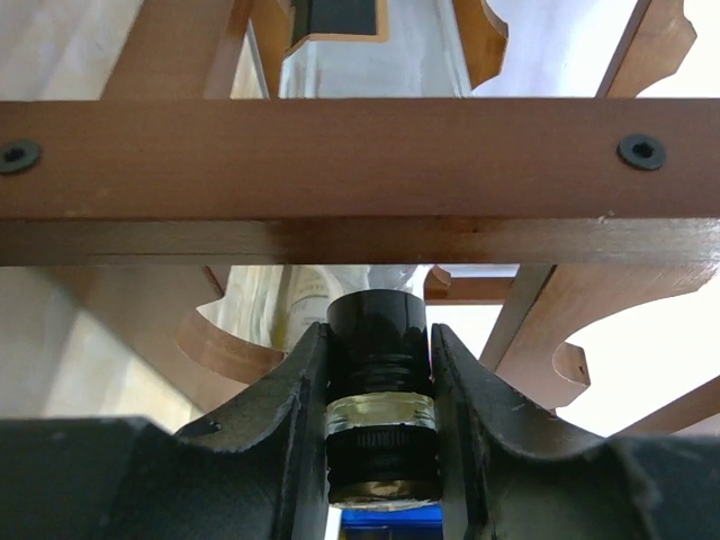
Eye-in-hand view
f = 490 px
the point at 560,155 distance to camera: 0.09 m
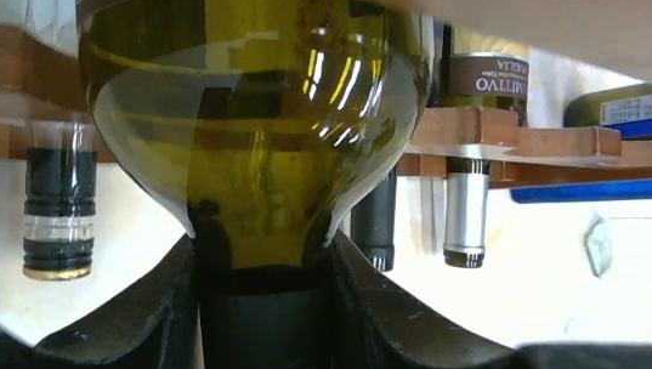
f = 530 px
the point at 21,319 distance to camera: 0.23 m
